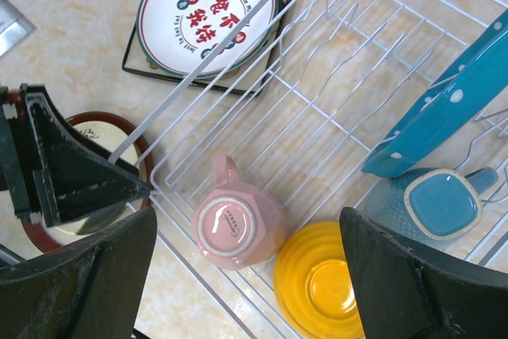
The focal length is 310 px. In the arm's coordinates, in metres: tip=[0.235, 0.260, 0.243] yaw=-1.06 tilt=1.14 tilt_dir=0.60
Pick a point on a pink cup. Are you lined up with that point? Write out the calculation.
Pink cup: pixel (240, 229)
Where the gripper would land if lowered vertically: (278, 233)
Offset right in the image ≈ -0.027 m
Offset up in the image ≈ 0.000 m
Image right, in the arm's axes = (cos(yaw), sin(yaw)) = (cos(-1.06), sin(-1.06)) = (0.489, -0.872)
Image up, in the arm's axes = (-sin(yaw), cos(yaw)) = (0.872, 0.489)
Move = offset right · image right + offset up · image up = -0.027 · (0.489, -0.872) + 0.000 · (0.872, 0.489) = (-0.013, 0.024) m
Target = tip + move = (0.235, 0.260) + (-0.013, 0.024) = (0.222, 0.284) m
Distance to move = √((-0.013)² + 0.024²) = 0.027 m
Lined up (within 0.02 m)? 0.027 ≥ 0.02, so no
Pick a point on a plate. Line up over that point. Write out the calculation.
Plate: pixel (182, 26)
Where the gripper would land if lowered vertically: (278, 233)
Offset right in the image ≈ -0.137 m
Offset up in the image ≈ 0.291 m
Image right, in the arm's axes = (cos(yaw), sin(yaw)) = (cos(-1.06), sin(-1.06)) = (0.489, -0.872)
Image up, in the arm's axes = (-sin(yaw), cos(yaw)) = (0.872, 0.489)
Move = offset right · image right + offset up · image up = -0.137 · (0.489, -0.872) + 0.291 · (0.872, 0.489) = (0.187, 0.262) m
Target = tip + move = (0.235, 0.260) + (0.187, 0.262) = (0.422, 0.522) m
Distance to move = √(0.187² + 0.262²) = 0.322 m
Lined up to begin with (within 0.02 m)? 0.322 ≥ 0.02, so no
